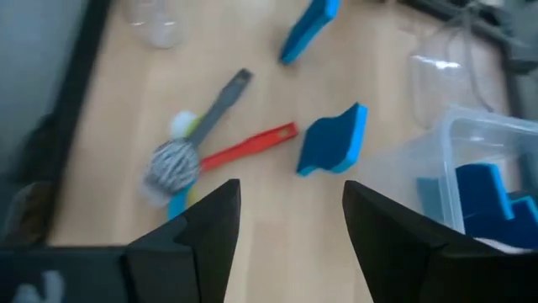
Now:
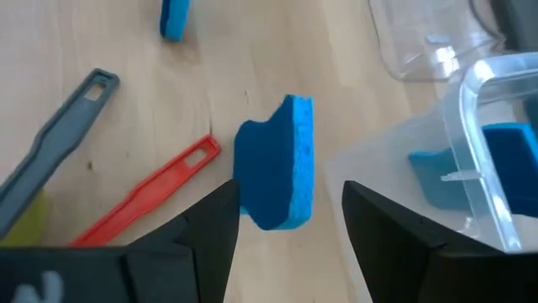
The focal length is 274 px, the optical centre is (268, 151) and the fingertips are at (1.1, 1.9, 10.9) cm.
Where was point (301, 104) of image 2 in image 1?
[362, 109]
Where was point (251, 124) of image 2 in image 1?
[323, 121]
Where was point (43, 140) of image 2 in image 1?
[220, 96]
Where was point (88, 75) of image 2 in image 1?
[239, 70]
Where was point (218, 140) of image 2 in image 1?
[298, 127]
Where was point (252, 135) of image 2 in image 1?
[322, 127]
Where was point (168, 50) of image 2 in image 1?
[281, 68]
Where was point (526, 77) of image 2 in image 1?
[489, 126]
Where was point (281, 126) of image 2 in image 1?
[345, 122]
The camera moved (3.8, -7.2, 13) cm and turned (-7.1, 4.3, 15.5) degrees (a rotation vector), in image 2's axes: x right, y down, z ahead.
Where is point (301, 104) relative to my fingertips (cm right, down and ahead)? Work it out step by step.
Same point in image 1: (362, 109)
Lens distortion: small
Corrected for the turn = (362, 109) rotated by (7.1, -4.3, -15.5) degrees = (323, 54)
Disparity in y = 54 - 104 = -50 px
Pixels from centre = 54 - 151 = -97 px
Depth = (focal length × move down - pixels from centre × move ahead) / disparity = (274 × (-7.2) - (-97) × 13) / (-50) = (-1972.8 - (-1261)) / (-50) = -711.8 / (-50) = 14.2 cm
Right of the camera = (x - centre x) × depth / focal length = (301 - 268) × 14.2 / 274 = 1.7 cm
Down from the camera = (y - centre y) × depth / focal length = (104 - 151) × 14.2 / 274 = -2.4 cm
Offset = (right, down, depth) - fingertips = (1.7, -2.4, 14.2) - (1.1, 1.9, 10.9) = (0.6, -4.3, 3.3) cm
Between the fingers? no
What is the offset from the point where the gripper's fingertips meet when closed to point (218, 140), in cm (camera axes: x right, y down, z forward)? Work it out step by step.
Same point in image 1: (298, 127)
Lens distortion: small
Corrected for the turn = (298, 127) rotated by (7.1, -4.3, -15.5) degrees = (266, 88)
Disparity in y = 88 - 140 = -52 px
Pixels from centre = 88 - 151 = -63 px
Depth = (focal length × move down - pixels from centre × move ahead) / disparity = (274 × (-7.2) - (-63) × 13) / (-52) = (-1972.8 - (-819)) / (-52) = -1153.8 / (-52) = 22.2 cm
Right of the camera = (x - centre x) × depth / focal length = (218 - 268) × 22.2 / 274 = -4.1 cm
Down from the camera = (y - centre y) × depth / focal length = (140 - 151) × 22.2 / 274 = -0.9 cm
Offset = (right, down, depth) - fingertips = (-4.1, -0.9, 22.2) - (1.1, 1.9, 10.9) = (-5.2, -2.8, 11.3) cm
Between the fingers? no
